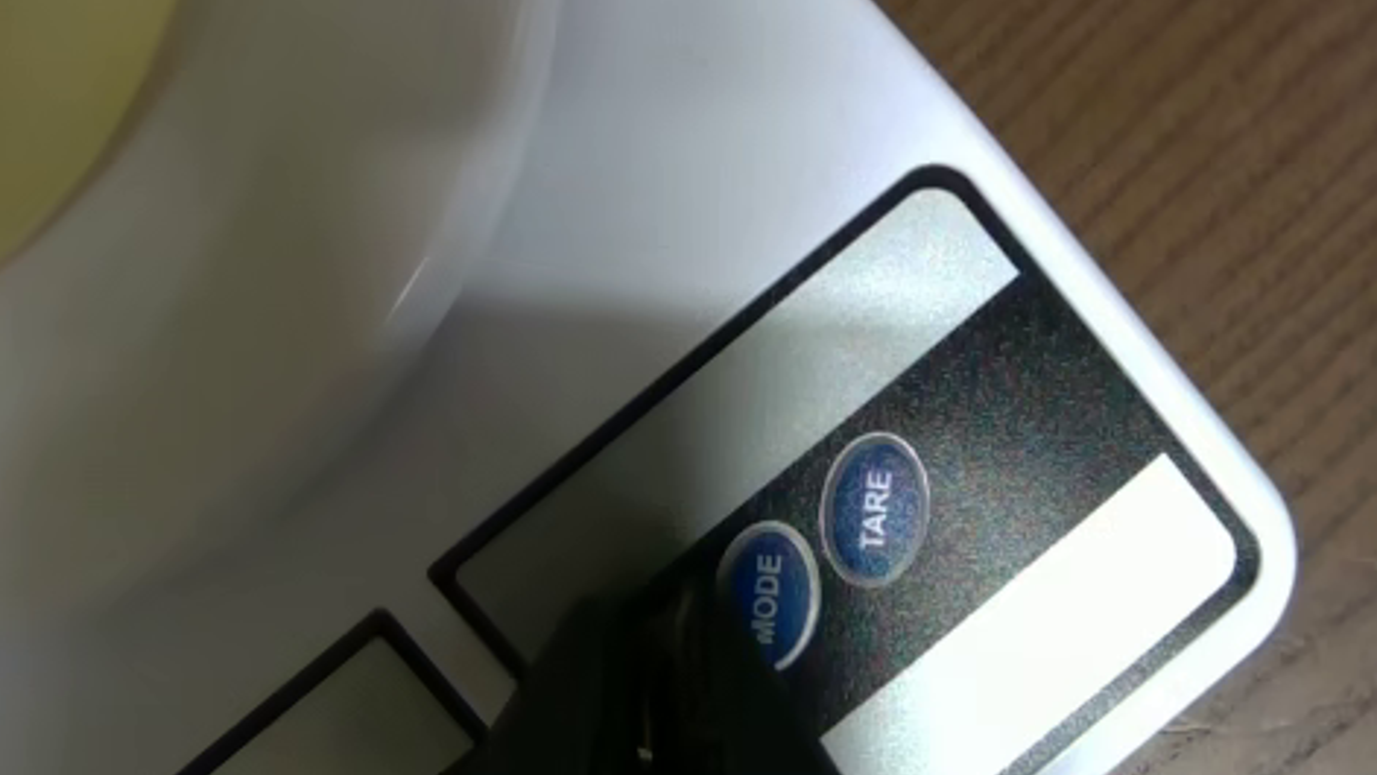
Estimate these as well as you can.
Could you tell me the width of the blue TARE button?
Close to 1.1 centimeters.
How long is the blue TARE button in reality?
Roughly 1.6 centimeters.
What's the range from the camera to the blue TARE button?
Estimated at 9.7 centimeters.
